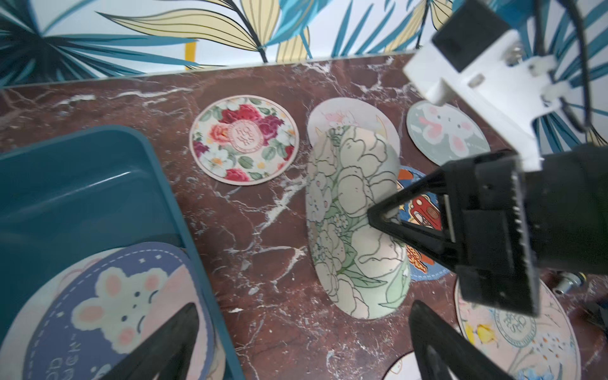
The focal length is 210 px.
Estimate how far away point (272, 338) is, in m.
0.250
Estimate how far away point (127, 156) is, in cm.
28.4
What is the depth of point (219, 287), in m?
0.265
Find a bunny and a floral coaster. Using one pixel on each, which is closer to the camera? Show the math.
Bunny: at (115, 312), depth ≈ 22.5 cm
Floral coaster: at (243, 132), depth ≈ 36.7 cm
Compare the depths: 22.5 < 36.7
Answer: bunny
